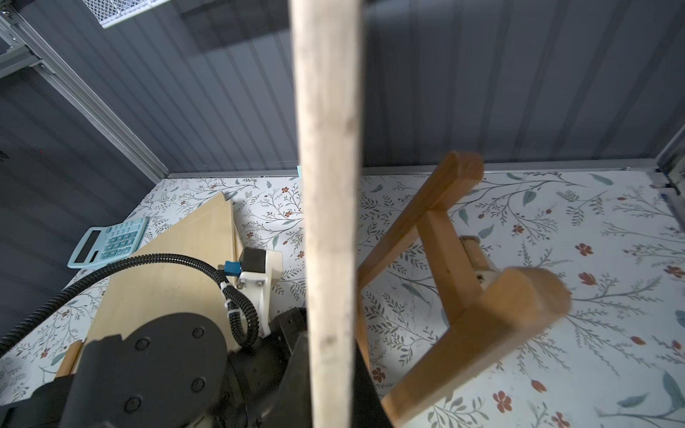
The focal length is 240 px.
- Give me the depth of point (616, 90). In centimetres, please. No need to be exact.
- Approx. 32 centimeters
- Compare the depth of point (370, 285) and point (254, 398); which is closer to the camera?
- Point (254, 398)
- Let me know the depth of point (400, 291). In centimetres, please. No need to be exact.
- Approx. 35 centimeters
